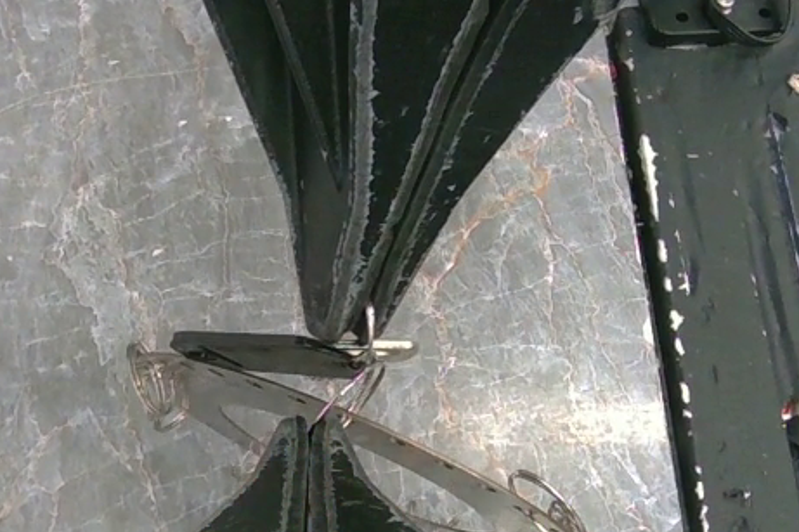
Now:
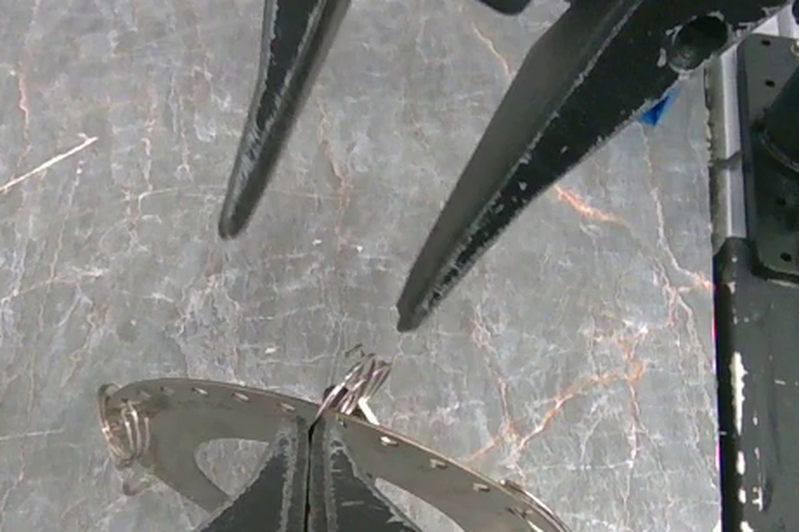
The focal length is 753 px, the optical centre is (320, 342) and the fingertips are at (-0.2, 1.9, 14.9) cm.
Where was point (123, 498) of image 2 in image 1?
[42, 440]
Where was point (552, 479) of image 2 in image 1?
[471, 314]
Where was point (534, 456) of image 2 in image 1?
[450, 295]
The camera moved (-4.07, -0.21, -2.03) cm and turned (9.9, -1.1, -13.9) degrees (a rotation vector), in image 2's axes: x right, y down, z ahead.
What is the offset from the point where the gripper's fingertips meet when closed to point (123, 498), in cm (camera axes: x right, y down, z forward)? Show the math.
Match in image 1: (42, 440)
Lens distortion: small
Corrected for the turn = (42, 440) rotated by (-9.9, 1.1, 13.9) degrees = (18, 503)
Parallax in x = 18 − 123 = -105 px
Pixels from centre = 18 − 320 = -302 px
Depth = (focal length × move right − pixels from centre × move ahead) ÷ parallax = (753 × (-4.07) − (-302) × (-2.03)) ÷ (-105) = (-3064.71 − 613.06) ÷ (-105) = -3677.77 ÷ (-105) = 35.0 cm
Right of the camera = (x − centre x) × depth ÷ focal length = (123 − 320) × 35.0 ÷ 753 = -9.2 cm
Down from the camera = (y − centre y) × depth ÷ focal length = (498 − 342) × 35.0 ÷ 753 = 7.3 cm
Offset = (right, down, depth) − fingertips = (-9.2, 7.3, 35.0) − (-0.2, 1.9, 14.9) = (-9.0, 5.4, 20.1) cm
Would closing now pinch that exact spot? no
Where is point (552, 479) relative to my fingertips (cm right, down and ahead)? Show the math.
Match in image 1: (471, 314)
Lens distortion: small
Corrected for the turn = (471, 314) rotated by (-9.9, 1.1, 13.9) degrees = (474, 483)
Parallax in x = 474 − 552 = -78 px
Pixels from centre = 474 − 320 = 154 px
Depth = (focal length × move right − pixels from centre × move ahead) ÷ parallax = (753 × (-4.07) − 154 × (-2.03)) ÷ (-78) = (-3064.71 − (-312.62)) ÷ (-78) = -2752.09 ÷ (-78) = 35.3 cm
Right of the camera = (x − centre x) × depth ÷ focal length = (552 − 320) × 35.3 ÷ 753 = 10.9 cm
Down from the camera = (y − centre y) × depth ÷ focal length = (479 − 342) × 35.3 ÷ 753 = 6.4 cm
Offset = (right, down, depth) − fingertips = (10.9, 6.4, 35.3) − (-0.2, 1.9, 14.9) = (11.1, 4.5, 20.4) cm
Would closing now pinch that exact spot? no
